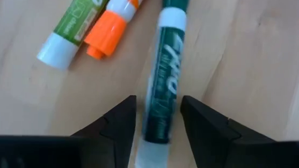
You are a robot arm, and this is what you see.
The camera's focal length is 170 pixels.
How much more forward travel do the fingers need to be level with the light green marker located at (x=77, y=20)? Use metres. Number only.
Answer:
0.010
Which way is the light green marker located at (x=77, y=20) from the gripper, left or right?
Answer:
left
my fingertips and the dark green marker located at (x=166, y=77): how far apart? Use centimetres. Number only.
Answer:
2.3
